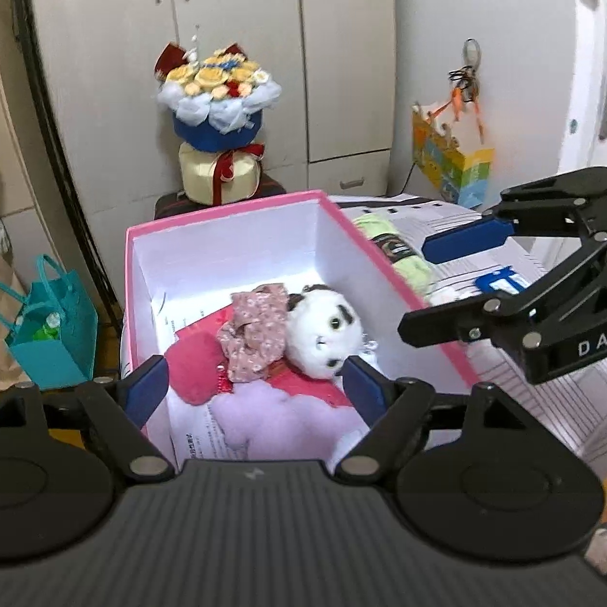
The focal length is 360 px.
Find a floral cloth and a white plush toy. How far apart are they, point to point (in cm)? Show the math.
Floral cloth: at (253, 337), depth: about 28.4 cm
White plush toy: at (323, 332), depth: about 28.0 cm
Gap across the image: about 5.6 cm
Depth gap = 28.4 - 28.0 = 0.4 cm
Total distance = sqrt(gap across the image^2 + depth gap^2) = sqrt(5.6^2 + 0.4^2) = 5.6 cm
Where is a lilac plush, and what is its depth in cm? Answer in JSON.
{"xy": [277, 424], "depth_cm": 24.6}
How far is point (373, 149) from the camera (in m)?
1.16
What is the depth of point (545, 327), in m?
0.09
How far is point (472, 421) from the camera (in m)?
0.07
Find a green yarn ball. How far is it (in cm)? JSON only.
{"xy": [398, 250], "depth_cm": 36.2}
